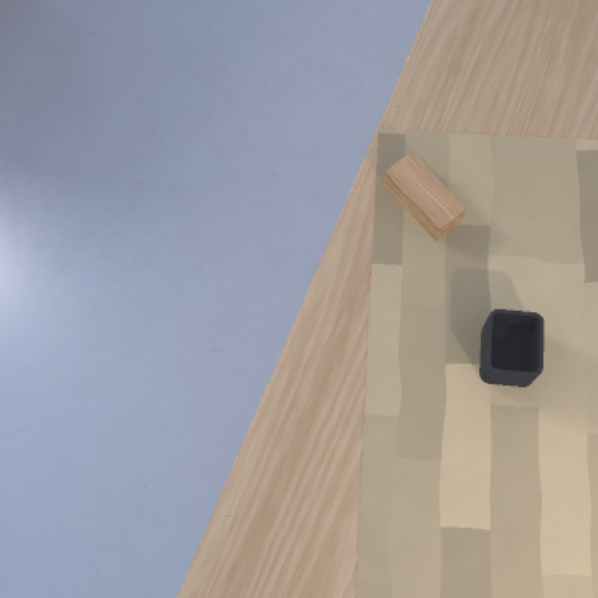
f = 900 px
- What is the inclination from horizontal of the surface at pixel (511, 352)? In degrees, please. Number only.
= 0
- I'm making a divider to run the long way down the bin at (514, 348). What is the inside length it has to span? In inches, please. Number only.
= 2.4
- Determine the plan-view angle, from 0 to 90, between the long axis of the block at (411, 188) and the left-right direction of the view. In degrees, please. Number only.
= 52
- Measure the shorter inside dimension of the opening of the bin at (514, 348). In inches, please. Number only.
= 2.0
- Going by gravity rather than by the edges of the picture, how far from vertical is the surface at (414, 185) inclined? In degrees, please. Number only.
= 90
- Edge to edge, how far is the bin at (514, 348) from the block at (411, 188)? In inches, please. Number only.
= 4.5
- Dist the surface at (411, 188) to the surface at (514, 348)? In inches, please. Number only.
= 8.6
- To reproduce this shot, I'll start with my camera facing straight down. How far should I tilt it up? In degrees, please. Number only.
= 17
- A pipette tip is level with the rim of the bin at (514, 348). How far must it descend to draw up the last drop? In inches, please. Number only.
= 2.0
